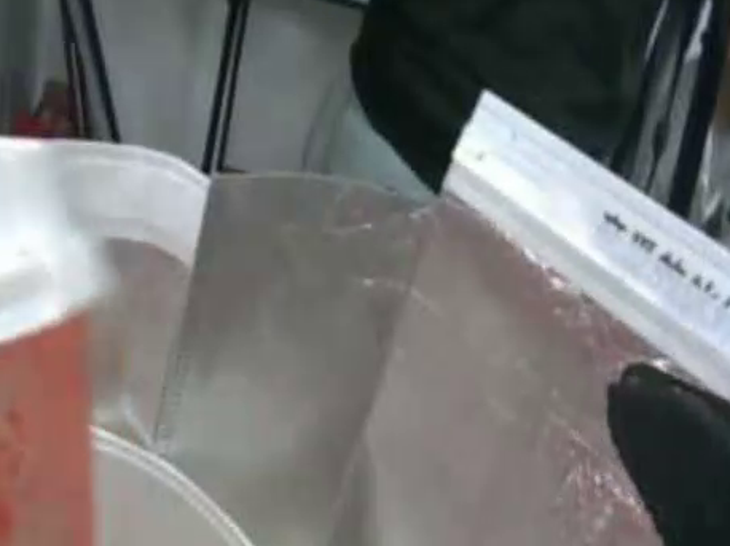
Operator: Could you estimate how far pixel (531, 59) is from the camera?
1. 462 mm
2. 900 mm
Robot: 2. 900 mm
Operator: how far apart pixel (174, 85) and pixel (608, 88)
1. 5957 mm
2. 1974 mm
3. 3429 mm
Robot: 2. 1974 mm
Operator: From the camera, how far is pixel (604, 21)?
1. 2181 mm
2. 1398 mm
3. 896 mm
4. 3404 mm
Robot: 3. 896 mm
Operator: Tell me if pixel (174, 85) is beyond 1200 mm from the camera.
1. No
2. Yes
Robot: 2. Yes
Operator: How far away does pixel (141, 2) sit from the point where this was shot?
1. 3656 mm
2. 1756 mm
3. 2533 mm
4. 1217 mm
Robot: 3. 2533 mm
